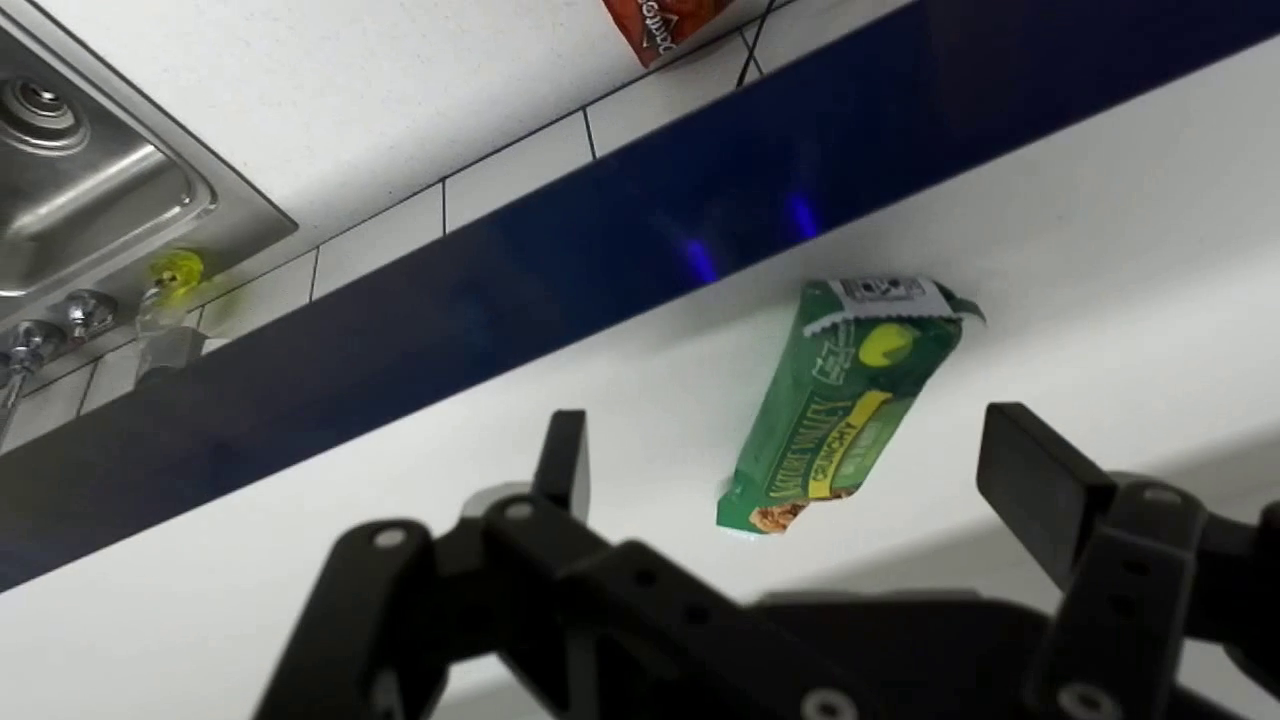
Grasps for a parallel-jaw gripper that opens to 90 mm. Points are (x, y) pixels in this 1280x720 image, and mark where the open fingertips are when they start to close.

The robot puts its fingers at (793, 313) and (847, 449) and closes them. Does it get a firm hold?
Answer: No

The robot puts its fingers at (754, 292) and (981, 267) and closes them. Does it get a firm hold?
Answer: No

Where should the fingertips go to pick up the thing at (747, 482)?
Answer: [[705, 378], [927, 400]]

